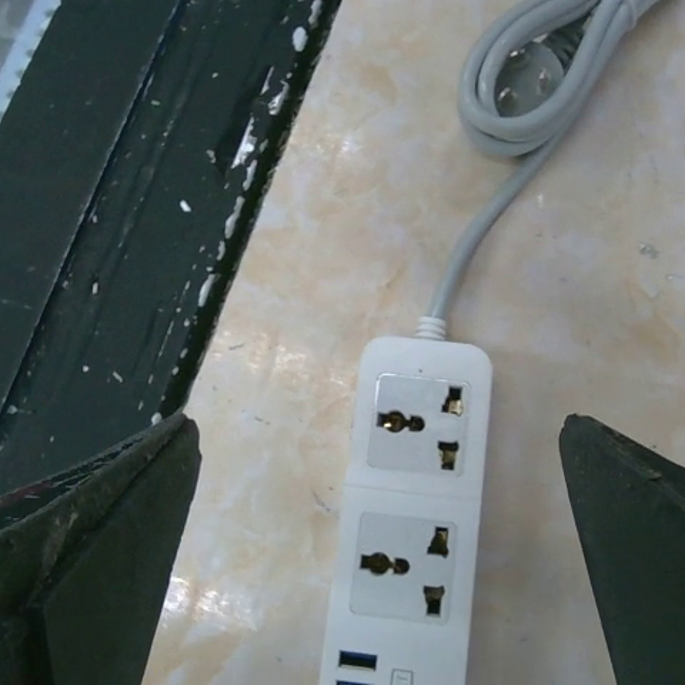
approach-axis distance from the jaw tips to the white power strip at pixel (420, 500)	1.7 centimetres
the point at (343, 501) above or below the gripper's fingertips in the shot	below
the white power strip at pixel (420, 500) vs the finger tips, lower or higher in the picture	lower
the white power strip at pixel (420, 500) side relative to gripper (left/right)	right
